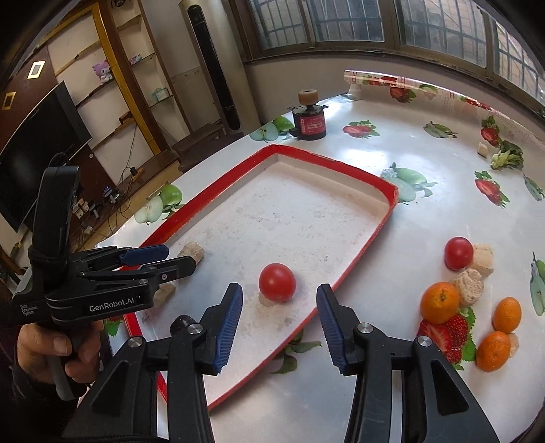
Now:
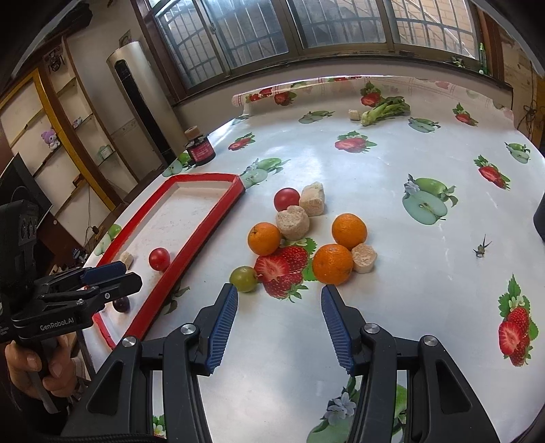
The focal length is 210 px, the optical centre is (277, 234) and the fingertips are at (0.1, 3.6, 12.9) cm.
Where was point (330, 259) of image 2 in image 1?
[501, 352]
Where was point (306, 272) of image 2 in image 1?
[465, 350]
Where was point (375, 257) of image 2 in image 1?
[517, 348]
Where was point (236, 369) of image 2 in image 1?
out of view
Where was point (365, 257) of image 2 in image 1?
[512, 348]
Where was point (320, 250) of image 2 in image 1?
[493, 338]
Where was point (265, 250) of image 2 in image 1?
[442, 321]
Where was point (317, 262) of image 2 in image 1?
[491, 352]
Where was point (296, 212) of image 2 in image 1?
[477, 281]
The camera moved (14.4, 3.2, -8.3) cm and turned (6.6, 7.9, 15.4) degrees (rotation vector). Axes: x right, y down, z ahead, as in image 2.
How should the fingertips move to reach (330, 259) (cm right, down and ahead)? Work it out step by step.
Match in image 1: (501, 352)
Lens distortion: too large to triangulate
Estimated depth ≈ 16.6 cm
Right of the camera = (x − centre x) × depth ÷ focal length = (330 − 277) × 16.6 ÷ 210 = 4.2 cm
Down from the camera = (y − centre y) × depth ÷ focal length = (259 − 234) × 16.6 ÷ 210 = 2.0 cm
Offset = (right, down, depth) − fingertips = (4.2, 2.0, 16.6) − (0.1, 3.6, 12.9) = (4.1, -1.6, 3.7) cm
Would the fingertips close on that exact spot? no
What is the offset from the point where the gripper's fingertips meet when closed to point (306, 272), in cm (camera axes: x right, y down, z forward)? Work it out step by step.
Match in image 1: (465, 350)
Lens distortion: too large to triangulate
Estimated depth ≈ 20.1 cm
Right of the camera = (x − centre x) × depth ÷ focal length = (306 − 277) × 20.1 ÷ 210 = 2.8 cm
Down from the camera = (y − centre y) × depth ÷ focal length = (272 − 234) × 20.1 ÷ 210 = 3.6 cm
Offset = (right, down, depth) − fingertips = (2.8, 3.6, 20.1) − (0.1, 3.6, 12.9) = (2.7, 0.0, 7.2) cm
Would the fingertips close on that exact spot? no
